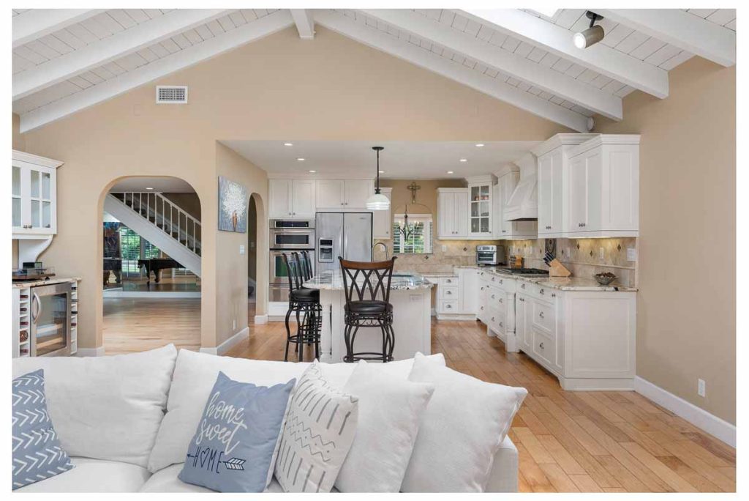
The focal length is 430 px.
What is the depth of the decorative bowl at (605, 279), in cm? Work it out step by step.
Edge pixels: (594, 279), (616, 278)
Physical size ~ 21.4 cm
Size in the image = sqrt((616 - 594)**2 + (279 - 278)**2) = 22 px
Distance = focal length * physical size / size in the image = 430 * 21.4 / 22 = 418.3 cm
